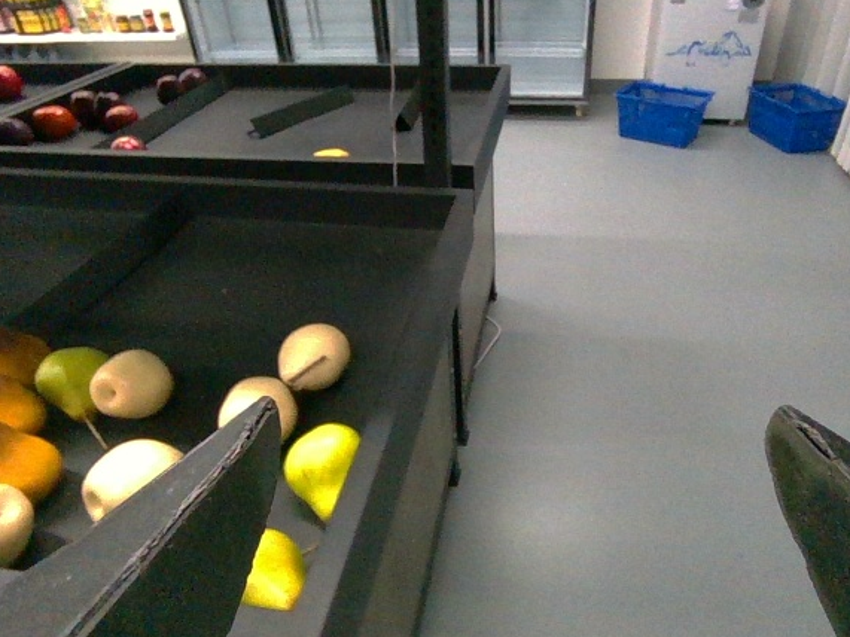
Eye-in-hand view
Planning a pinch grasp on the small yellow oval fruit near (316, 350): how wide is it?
8.3 centimeters
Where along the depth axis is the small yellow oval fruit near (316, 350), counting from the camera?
69.4 centimeters
